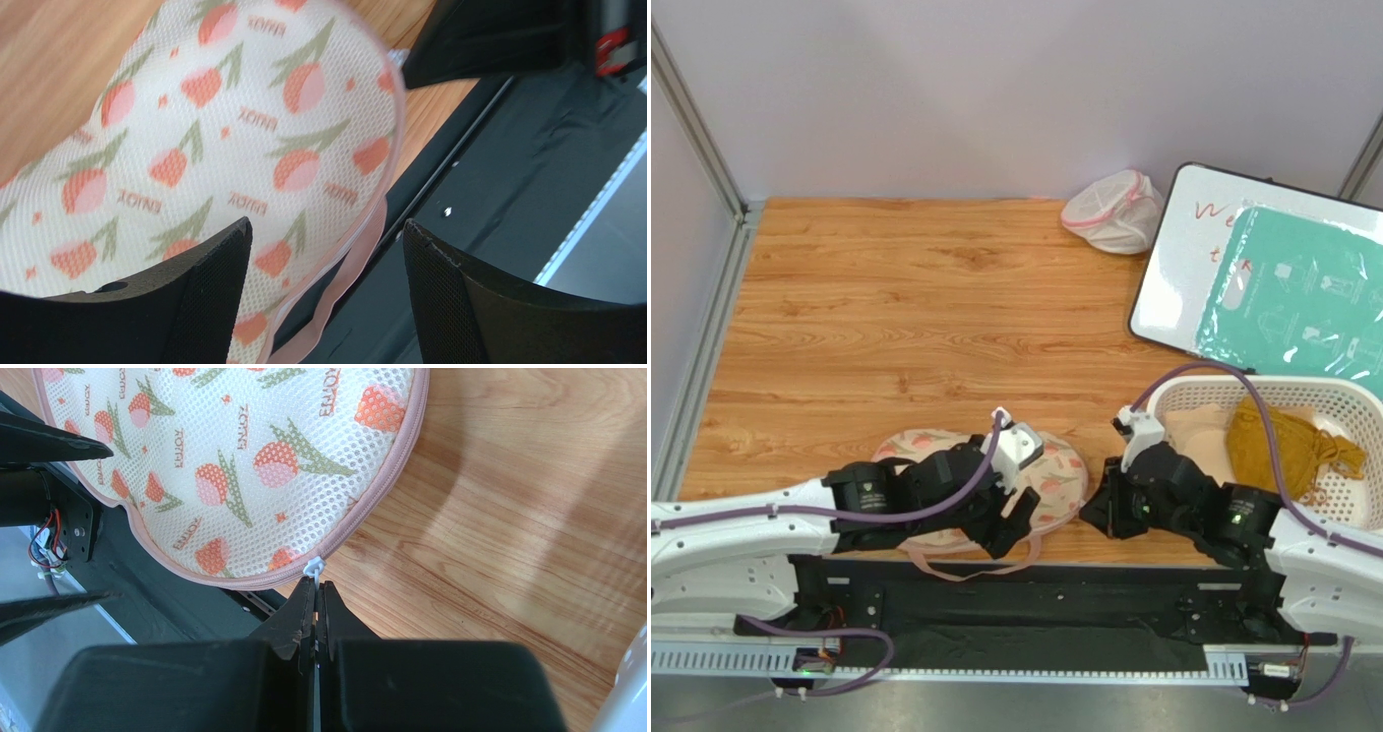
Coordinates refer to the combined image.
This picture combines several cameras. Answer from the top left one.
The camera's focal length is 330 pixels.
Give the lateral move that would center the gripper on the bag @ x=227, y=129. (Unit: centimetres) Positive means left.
+5.7
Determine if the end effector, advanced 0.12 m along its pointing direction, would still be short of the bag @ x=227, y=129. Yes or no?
No
